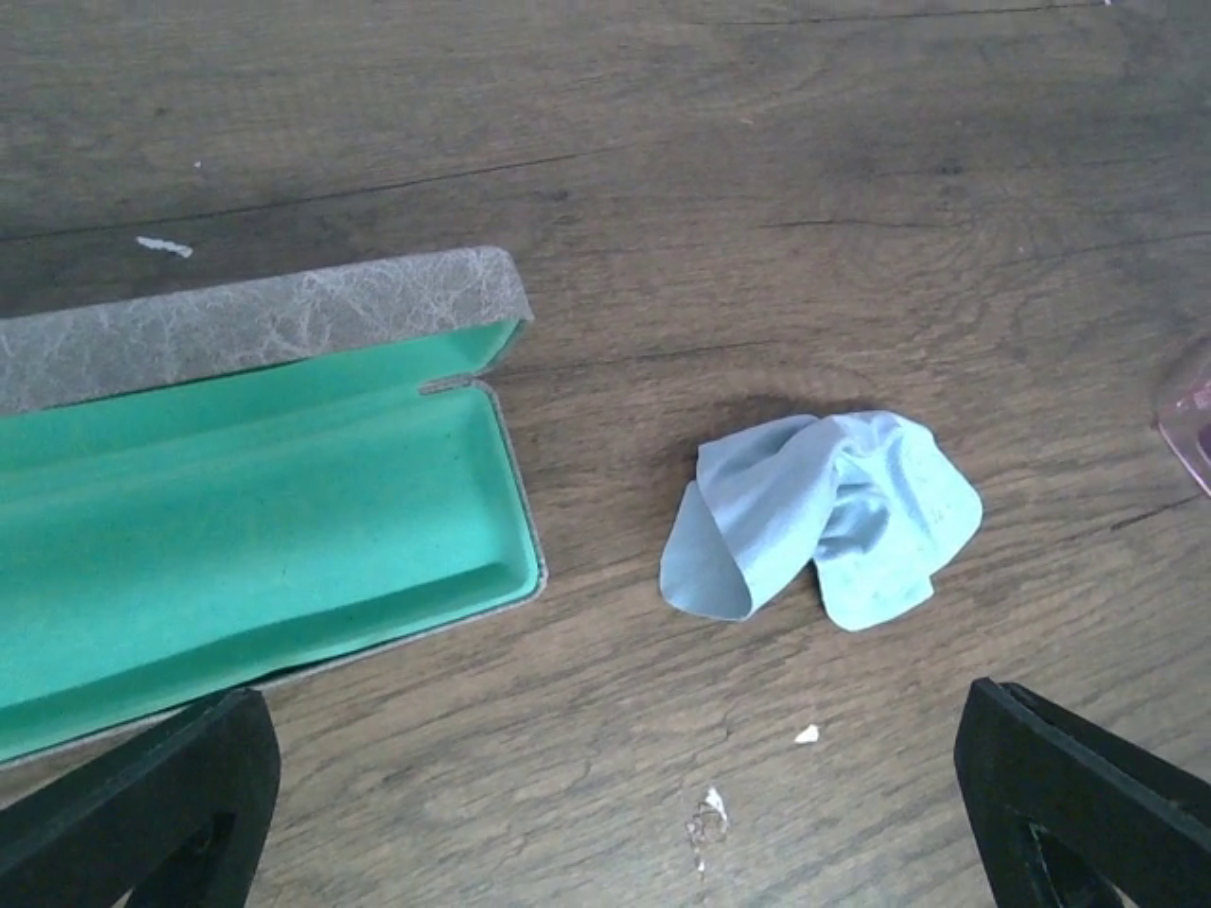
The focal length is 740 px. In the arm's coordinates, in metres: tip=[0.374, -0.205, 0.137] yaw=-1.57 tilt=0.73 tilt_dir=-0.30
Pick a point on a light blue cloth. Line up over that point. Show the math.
Light blue cloth: at (856, 492)
Going straight down, the gripper lands at: (503, 690)
Error right in the image ≈ 0.112 m
Error up in the image ≈ 0.060 m
Image right, in the arm's axes = (cos(yaw), sin(yaw)) = (cos(-1.57), sin(-1.57)) = (0.001, -1.000)
Image up, in the arm's axes = (-sin(yaw), cos(yaw)) = (1.000, 0.001)
Move = error right × image right + error up × image up = 0.112 × (0.001, -1.000) + 0.060 × (1.000, 0.001) = (0.060, -0.112) m
Target = tip + move = (0.374, -0.205) + (0.060, -0.112) = (0.434, -0.317) m
Length of the move = √(0.060² + (-0.112)²) = 0.127 m
Already lined up (within 0.02 m)? 0.127 ≥ 0.02, so no
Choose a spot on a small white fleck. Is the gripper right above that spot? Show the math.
Small white fleck: at (182, 250)
Going straight down, the gripper lands at: (503, 690)
Error right in the image ≈ -0.099 m
Error up in the image ≈ 0.126 m
Image right, in the arm's axes = (cos(yaw), sin(yaw)) = (cos(-1.57), sin(-1.57)) = (0.001, -1.000)
Image up, in the arm's axes = (-sin(yaw), cos(yaw)) = (1.000, 0.001)
Move = error right × image right + error up × image up = -0.099 × (0.001, -1.000) + 0.126 × (1.000, 0.001) = (0.126, 0.099) m
Target = tip + move = (0.374, -0.205) + (0.126, 0.099) = (0.500, -0.106) m
Length of the move = √(0.126² + 0.099²) = 0.160 m
Lined up (within 0.02 m)? 0.160 ≥ 0.02, so no
